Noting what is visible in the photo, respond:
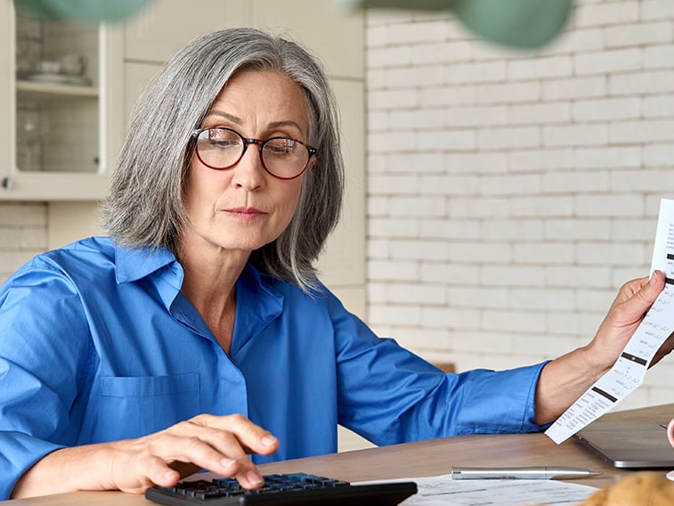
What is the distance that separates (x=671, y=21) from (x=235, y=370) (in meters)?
2.88

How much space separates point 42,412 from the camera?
63.6 inches

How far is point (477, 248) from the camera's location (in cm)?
473

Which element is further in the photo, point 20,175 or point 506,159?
point 506,159

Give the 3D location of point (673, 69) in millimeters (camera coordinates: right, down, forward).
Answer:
(1239, -677, 4202)

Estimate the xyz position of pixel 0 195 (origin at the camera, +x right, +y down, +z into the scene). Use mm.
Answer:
(-1122, -191, 3879)

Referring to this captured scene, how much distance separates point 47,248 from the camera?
175 inches

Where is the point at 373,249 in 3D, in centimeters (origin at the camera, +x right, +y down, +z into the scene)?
(16, -1, 510)

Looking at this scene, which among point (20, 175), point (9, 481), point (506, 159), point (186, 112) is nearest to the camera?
point (9, 481)

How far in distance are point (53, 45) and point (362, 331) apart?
7.56 feet

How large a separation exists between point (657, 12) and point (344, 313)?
254 centimetres

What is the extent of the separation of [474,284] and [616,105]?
0.94m

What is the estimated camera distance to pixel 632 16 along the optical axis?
4.28 metres

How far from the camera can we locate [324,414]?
2.10 m

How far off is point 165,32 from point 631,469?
10.7 feet

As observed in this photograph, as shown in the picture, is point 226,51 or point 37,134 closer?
point 226,51

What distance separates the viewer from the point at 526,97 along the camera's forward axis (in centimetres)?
457

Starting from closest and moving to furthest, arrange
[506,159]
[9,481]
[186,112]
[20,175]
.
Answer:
1. [9,481]
2. [186,112]
3. [20,175]
4. [506,159]

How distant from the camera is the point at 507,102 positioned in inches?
182

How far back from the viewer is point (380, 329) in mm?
5099

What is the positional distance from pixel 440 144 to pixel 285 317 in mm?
2852

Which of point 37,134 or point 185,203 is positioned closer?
point 185,203

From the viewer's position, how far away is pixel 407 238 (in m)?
4.97
